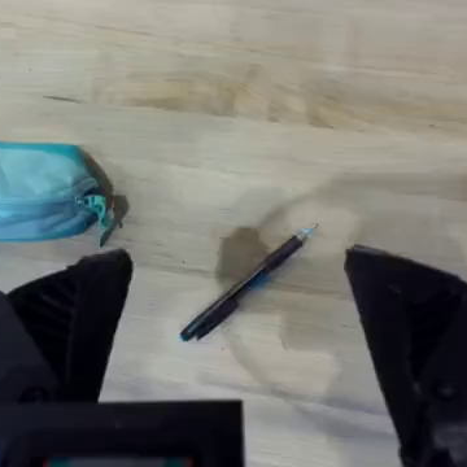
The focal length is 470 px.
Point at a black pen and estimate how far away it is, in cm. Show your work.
Pixel: (247, 284)
Opposite edges: (183, 340), (316, 227)
Span in the image = √((316 - 183)² + (340 - 227)²) = 175 px
True span ≈ 14.4 cm
Distance from the camera = focal length × true span / span in the image = 470 × 14.4 / 175 = 38.7 cm
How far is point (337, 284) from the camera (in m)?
0.388
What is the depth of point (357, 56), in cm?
38.4
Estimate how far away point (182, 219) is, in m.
0.403
